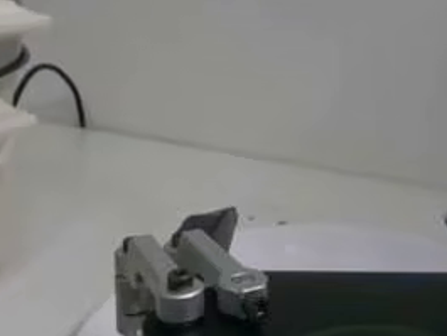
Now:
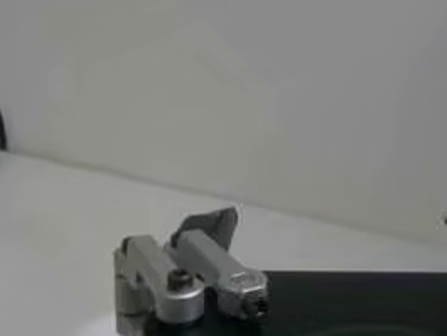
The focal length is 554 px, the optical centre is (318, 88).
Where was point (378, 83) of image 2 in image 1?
[411, 52]
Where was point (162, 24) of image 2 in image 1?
[216, 9]
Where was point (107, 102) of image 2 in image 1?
[170, 80]
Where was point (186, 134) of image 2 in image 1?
[241, 106]
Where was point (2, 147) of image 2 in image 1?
[81, 124]
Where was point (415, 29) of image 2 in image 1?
[442, 1]
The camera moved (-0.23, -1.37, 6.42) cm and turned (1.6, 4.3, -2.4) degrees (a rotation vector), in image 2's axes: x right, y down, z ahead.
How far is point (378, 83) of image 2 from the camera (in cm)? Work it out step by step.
Same point in image 1: (411, 52)
Lens distortion: small
With the camera's turn undone = (411, 52) rotated by (-1.6, -4.3, 2.4) degrees = (370, 71)
Parallax in y = 71 - 83 = -12 px
Pixels from centre = 71 - 88 = -17 px
Depth = (focal length · move down - pixels from centre · move ahead) / parallax = (554 · (-1.37) - (-17) · 6.42) / (-12) = (-758.98 - (-109.14)) / (-12) = -649.84 / (-12) = 54.2 cm
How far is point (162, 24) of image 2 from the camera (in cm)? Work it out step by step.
Same point in image 1: (216, 9)
Lens distortion: small
With the camera's turn undone = (216, 9) rotated by (-1.6, -4.3, 2.4) degrees = (176, 18)
Parallax in x = 176 - 162 = 14 px
Pixels from centre = 176 - 318 = -142 px
Depth = (focal length · move right - pixels from centre · move ahead) / parallax = (554 · (-0.23) - (-142) · 6.42) / 14 = (-127.42 - (-911.64)) / 14 = 784.22 / 14 = 56.0 cm
